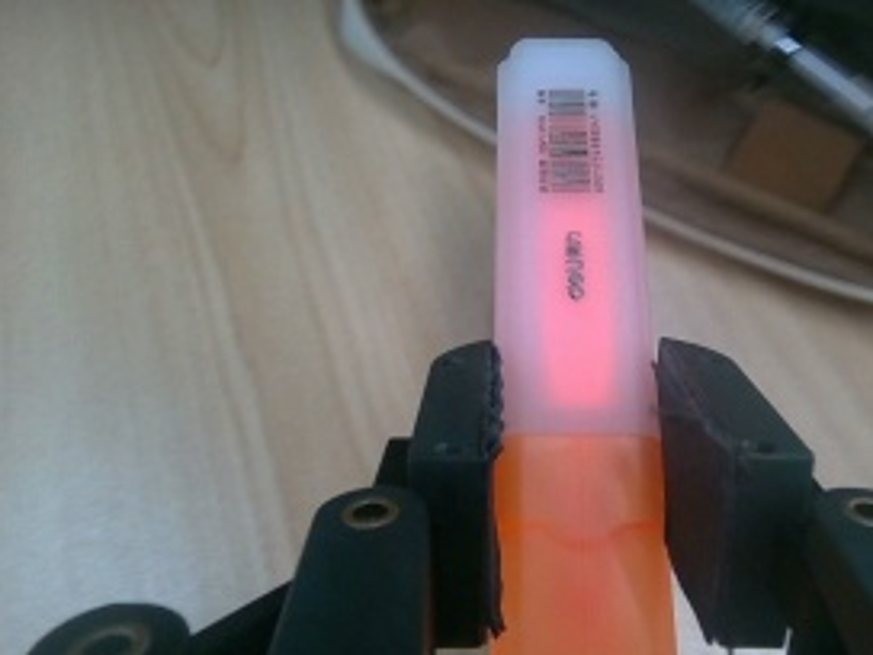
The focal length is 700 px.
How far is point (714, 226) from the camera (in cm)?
16.3
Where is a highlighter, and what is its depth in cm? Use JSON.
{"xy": [585, 650], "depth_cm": 7.1}
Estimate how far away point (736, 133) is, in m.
0.174
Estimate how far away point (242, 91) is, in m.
0.196
